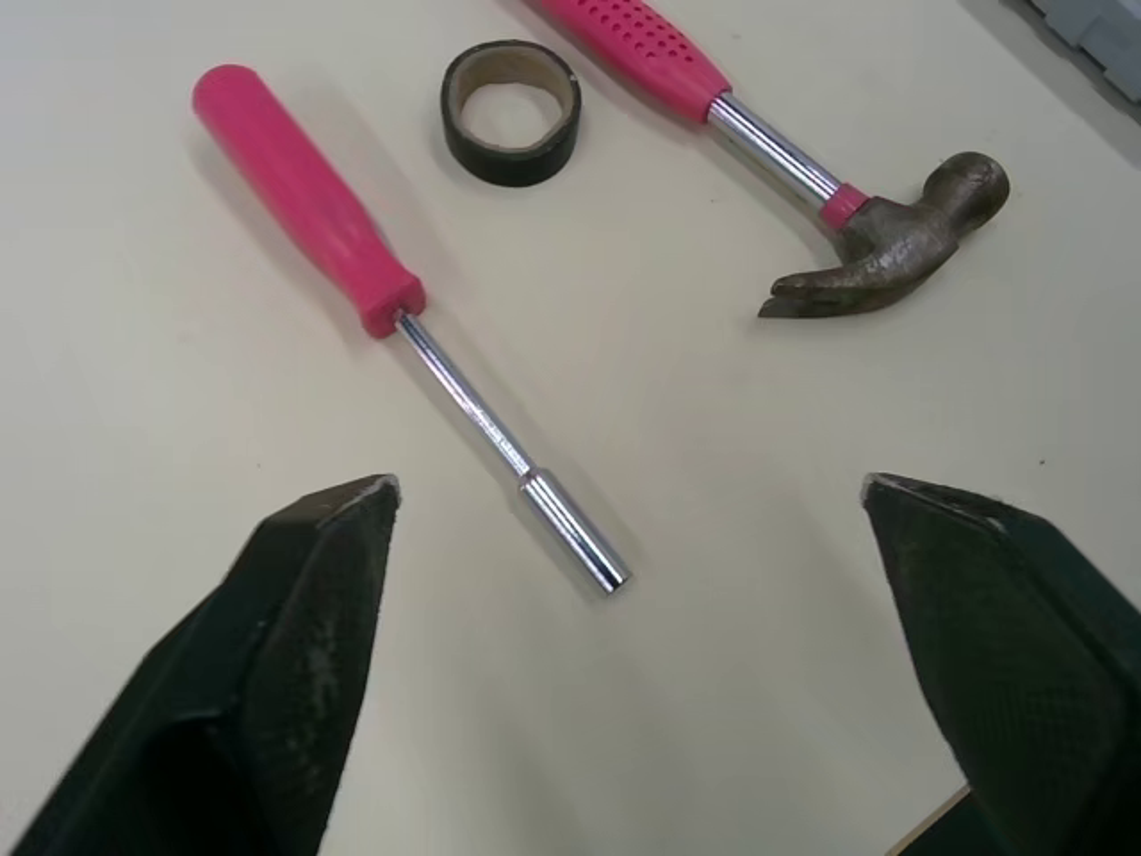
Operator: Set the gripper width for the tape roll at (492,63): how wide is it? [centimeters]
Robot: 4 centimeters.
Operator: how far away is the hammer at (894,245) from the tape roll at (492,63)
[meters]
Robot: 0.12 meters.
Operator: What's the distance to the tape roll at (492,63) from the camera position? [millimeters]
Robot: 202 millimeters.
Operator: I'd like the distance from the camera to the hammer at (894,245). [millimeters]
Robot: 182 millimeters.
